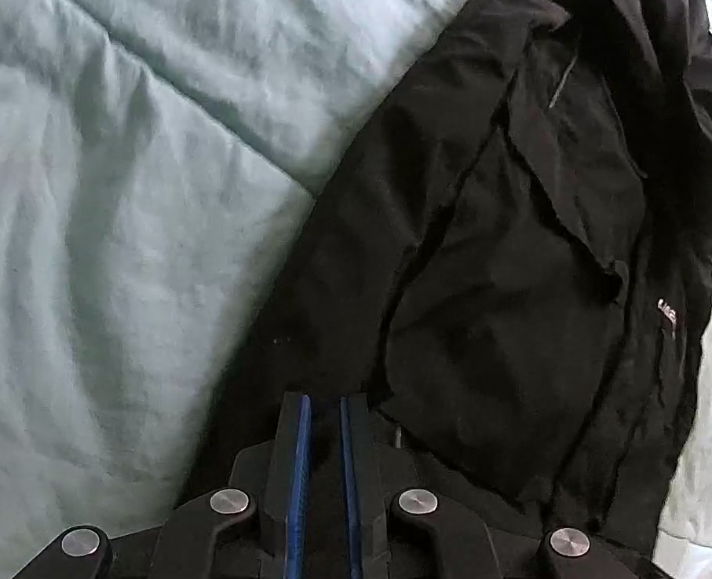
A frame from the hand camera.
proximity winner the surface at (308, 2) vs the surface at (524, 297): The surface at (308, 2)
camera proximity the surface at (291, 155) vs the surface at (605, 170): The surface at (291, 155)
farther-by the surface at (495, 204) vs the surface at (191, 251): 6.6 cm
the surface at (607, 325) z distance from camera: 28.5 cm
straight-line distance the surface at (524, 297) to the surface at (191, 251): 15.9 cm
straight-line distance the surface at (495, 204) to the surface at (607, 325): 13.9 cm
